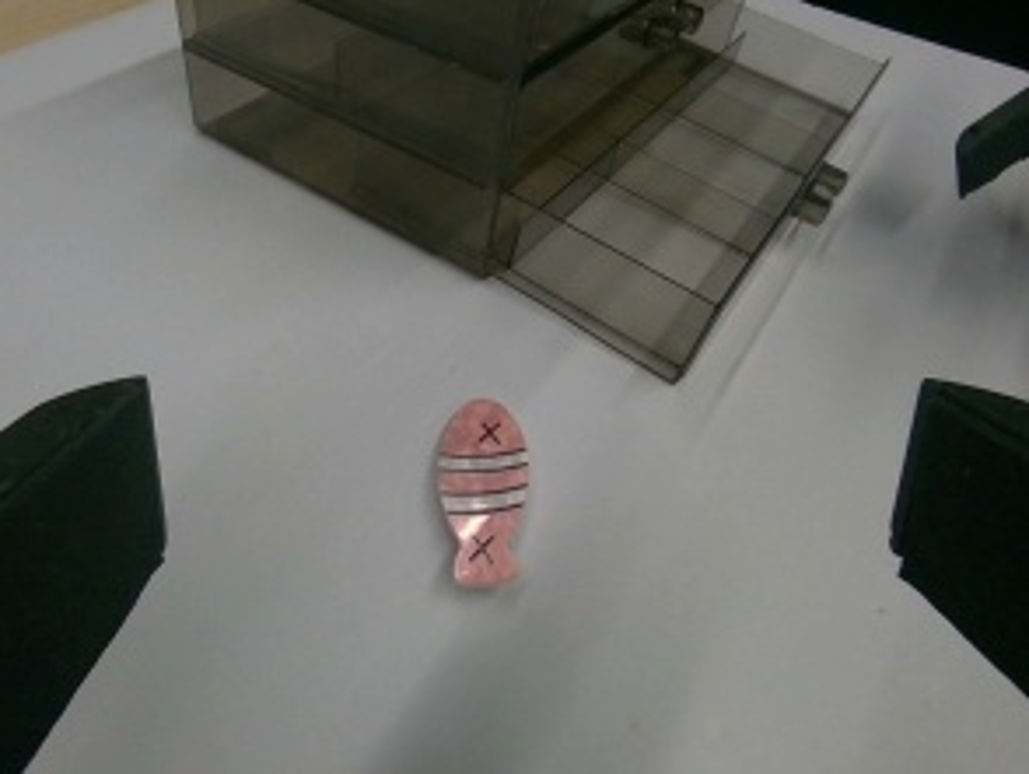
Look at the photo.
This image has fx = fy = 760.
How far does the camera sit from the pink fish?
About 19.9 cm from the camera.

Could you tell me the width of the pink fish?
Probably around 2.2 cm.

